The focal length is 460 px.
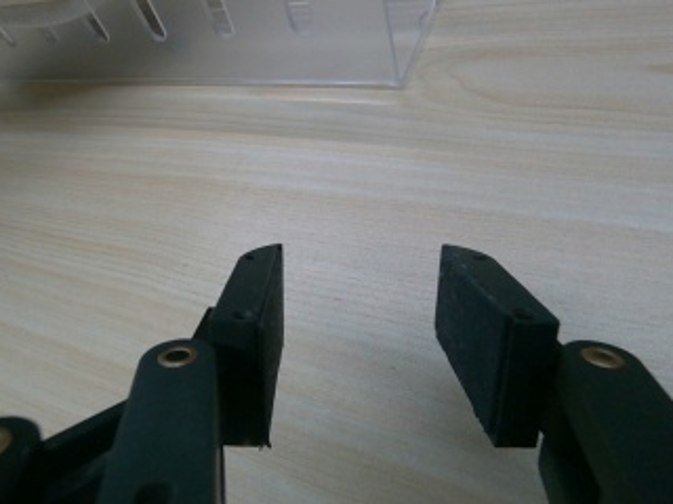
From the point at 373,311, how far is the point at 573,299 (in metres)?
0.06

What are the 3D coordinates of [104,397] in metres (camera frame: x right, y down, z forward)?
(-0.078, 0.049, 0.150)

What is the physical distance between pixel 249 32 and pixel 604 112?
14.8 cm

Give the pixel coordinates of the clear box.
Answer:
(192, 49)

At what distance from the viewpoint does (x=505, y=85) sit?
0.18 meters

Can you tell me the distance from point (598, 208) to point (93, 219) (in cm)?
19.9

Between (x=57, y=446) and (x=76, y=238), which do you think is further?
(x=76, y=238)

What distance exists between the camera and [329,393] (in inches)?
5.23

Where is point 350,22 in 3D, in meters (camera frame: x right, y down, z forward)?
(0.005, -0.092, 0.182)

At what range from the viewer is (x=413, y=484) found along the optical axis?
115mm

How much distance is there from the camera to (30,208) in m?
0.22

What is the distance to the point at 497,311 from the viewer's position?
0.07 m

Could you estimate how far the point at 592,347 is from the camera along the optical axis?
0.07 m

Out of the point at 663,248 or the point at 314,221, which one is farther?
the point at 314,221

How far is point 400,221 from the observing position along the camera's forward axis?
158 millimetres

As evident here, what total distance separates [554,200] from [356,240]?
64mm

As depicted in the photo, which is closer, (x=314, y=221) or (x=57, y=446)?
(x=57, y=446)

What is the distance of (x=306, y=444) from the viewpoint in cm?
12.7
